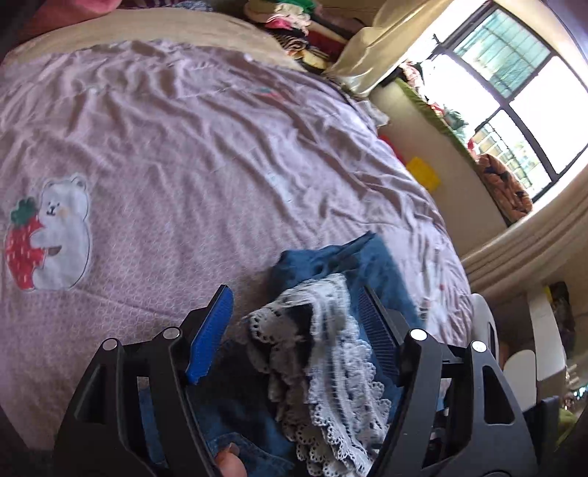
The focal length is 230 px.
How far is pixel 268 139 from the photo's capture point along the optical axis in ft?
0.825

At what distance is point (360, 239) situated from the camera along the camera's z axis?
208 millimetres

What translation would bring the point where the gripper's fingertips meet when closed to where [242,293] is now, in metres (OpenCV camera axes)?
(-0.035, 0.006, 0.019)

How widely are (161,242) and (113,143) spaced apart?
109mm

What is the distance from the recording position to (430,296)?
0.893 feet

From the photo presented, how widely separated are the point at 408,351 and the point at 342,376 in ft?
0.110

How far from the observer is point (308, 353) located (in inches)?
3.65

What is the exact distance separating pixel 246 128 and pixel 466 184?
1.584m

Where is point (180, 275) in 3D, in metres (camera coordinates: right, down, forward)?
(-0.073, 0.027, 0.131)

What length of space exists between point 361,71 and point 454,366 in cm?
177.5

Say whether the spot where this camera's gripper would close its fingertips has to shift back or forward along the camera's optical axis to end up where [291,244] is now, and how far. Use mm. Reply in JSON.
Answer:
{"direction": "forward", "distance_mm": 64}

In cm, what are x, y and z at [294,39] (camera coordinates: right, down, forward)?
(0.6, -126.5, 106.2)

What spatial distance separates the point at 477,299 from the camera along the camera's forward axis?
1.854ft

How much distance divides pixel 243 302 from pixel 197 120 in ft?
0.626

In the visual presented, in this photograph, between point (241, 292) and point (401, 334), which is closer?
point (401, 334)

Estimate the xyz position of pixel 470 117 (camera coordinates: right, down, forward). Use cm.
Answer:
(165.1, -109.4, 140.9)

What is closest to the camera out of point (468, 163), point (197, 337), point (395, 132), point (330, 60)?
point (197, 337)

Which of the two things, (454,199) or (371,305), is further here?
(454,199)

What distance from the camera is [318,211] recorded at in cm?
24.0

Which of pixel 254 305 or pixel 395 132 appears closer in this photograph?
pixel 254 305

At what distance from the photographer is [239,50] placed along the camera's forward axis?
499mm

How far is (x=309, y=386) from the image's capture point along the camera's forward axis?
0.082m

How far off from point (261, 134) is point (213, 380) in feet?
0.826

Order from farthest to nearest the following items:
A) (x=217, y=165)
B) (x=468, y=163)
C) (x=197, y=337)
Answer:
(x=468, y=163) > (x=217, y=165) > (x=197, y=337)

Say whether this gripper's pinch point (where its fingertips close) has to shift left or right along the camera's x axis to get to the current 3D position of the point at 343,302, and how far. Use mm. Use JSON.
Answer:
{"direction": "right", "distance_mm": 26}

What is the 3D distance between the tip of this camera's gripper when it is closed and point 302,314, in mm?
30

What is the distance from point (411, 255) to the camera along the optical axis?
0.293 metres
